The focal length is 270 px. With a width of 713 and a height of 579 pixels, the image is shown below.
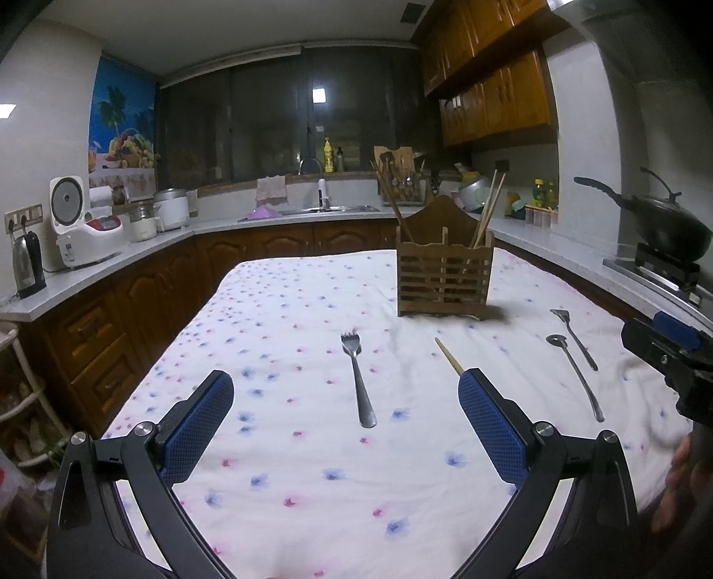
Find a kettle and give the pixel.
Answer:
(27, 263)

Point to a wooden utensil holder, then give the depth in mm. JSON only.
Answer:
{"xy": [443, 276], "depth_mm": 384}

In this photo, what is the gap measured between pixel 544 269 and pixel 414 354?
58.1 centimetres

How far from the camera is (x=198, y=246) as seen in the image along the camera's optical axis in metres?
1.424

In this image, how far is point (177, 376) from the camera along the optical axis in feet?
0.933

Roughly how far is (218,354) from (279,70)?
7.673 feet

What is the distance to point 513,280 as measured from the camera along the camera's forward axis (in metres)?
0.534

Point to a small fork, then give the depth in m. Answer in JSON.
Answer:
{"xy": [575, 334], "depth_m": 0.309}

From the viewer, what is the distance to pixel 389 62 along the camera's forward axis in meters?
1.638

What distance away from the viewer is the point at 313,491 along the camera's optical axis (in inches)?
6.37

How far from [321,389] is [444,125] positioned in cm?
211.3

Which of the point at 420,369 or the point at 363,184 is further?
the point at 363,184

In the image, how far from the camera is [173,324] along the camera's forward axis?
118.1cm

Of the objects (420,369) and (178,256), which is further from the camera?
(178,256)

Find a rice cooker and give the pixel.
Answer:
(80, 227)

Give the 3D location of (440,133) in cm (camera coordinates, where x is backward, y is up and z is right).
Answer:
(-184.6, 128.1, 77.8)

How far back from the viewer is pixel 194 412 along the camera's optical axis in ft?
0.243

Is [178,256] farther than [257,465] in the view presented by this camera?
Yes

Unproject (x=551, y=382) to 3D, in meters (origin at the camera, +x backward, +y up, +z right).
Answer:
(-0.235, -0.102, 0.238)

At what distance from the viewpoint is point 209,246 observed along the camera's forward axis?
1426mm

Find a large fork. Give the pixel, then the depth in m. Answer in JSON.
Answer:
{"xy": [358, 379], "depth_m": 0.286}

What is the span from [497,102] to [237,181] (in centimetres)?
189.3

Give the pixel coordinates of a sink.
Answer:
(330, 209)
